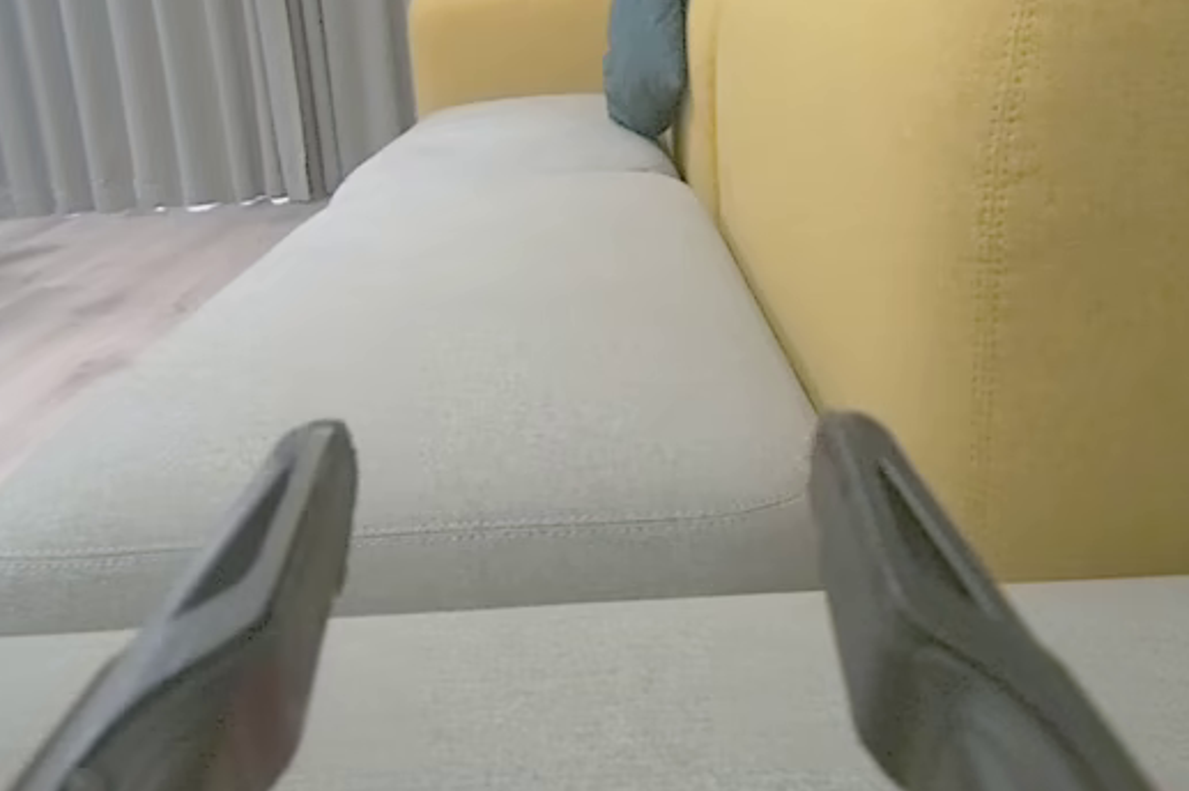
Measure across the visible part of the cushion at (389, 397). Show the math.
Physical span ≈ 51.3 cm
Opposite edges: (67, 415), (791, 375)
Span in the image = √((791 − 67)² + (415 − 375)²) = 725 px
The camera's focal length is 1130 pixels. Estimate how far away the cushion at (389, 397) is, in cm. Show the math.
Distance = focal length × physical span / span in the image = 1130 × 51.3 / 725 = 80.0 cm
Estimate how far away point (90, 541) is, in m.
0.646
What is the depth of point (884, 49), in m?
0.640
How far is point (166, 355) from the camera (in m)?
0.913
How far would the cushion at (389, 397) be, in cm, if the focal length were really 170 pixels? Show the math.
Distance = focal length × physical span / span in the image = 170 × 51.3 / 725 = 12.0 cm
